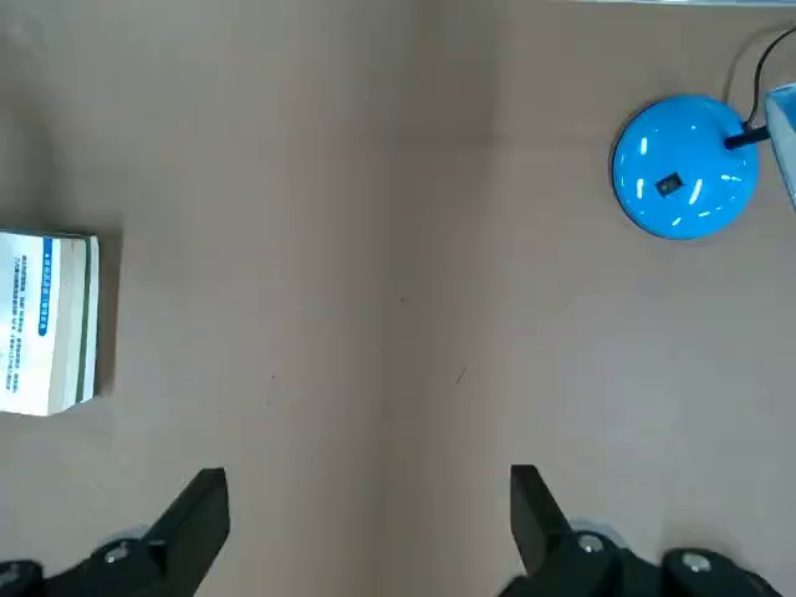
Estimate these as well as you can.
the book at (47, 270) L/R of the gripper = left
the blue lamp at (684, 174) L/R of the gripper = right
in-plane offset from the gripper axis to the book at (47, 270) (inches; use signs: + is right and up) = [-12.5, 1.9]
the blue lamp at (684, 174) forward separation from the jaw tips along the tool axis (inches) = 12.6
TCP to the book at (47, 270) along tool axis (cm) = 29.3
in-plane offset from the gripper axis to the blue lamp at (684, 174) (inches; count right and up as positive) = [11.0, 5.5]
